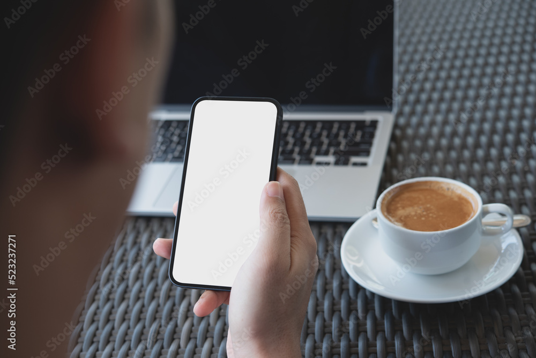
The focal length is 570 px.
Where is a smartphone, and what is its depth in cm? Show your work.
Position in the image: (222, 188)
Edge pixels: (200, 286), (243, 97)
Size in pixels = sqrt((243 - 200)**2 + (286 - 97)**2) = 194 px
Real size ~ 15.6 cm
Depth = focal length * real size / size in pixels = 570 * 15.6 / 194 = 45.8 cm
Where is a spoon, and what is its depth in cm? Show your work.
Position in the image: (490, 222)
Edge pixels: (372, 222), (529, 220)
Size in pixels = sqrt((529 - 372)**2 + (222 - 220)**2) = 157 px
Real size ~ 13.2 cm
Depth = focal length * real size / size in pixels = 570 * 13.2 / 157 = 47.9 cm
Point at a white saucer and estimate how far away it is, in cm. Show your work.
Position in the image: (425, 285)
Edge pixels: (343, 263), (514, 273)
Size in pixels = sqrt((514 - 343)**2 + (273 - 263)**2) = 171 px
Real size ~ 14.1 cm
Depth = focal length * real size / size in pixels = 570 * 14.1 / 171 = 47.0 cm
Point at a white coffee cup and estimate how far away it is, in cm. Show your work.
Position in the image: (440, 241)
Edge pixels: (381, 245), (513, 219)
Size in pixels = sqrt((513 - 381)**2 + (245 - 219)**2) = 135 px
Real size ~ 10.8 cm
Depth = focal length * real size / size in pixels = 570 * 10.8 / 135 = 45.6 cm
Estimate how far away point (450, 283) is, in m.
0.458
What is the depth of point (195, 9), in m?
0.668
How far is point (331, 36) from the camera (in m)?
0.641
